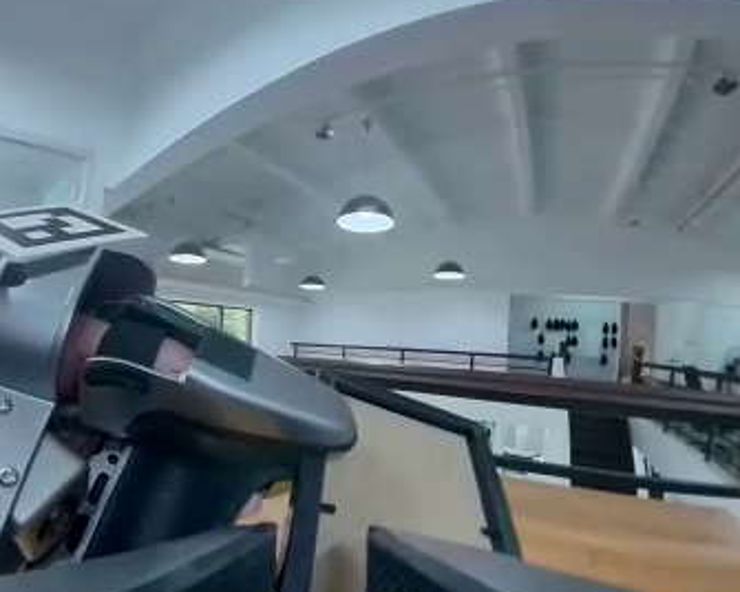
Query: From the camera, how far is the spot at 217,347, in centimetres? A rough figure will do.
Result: approx. 11 centimetres
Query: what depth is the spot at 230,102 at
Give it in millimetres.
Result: approx. 1441 millimetres
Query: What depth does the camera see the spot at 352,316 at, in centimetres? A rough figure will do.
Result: approx. 675 centimetres
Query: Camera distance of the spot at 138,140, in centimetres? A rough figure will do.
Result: approx. 191 centimetres
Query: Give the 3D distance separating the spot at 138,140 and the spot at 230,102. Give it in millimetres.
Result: approx. 1023 millimetres
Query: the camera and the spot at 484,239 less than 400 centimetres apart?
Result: no
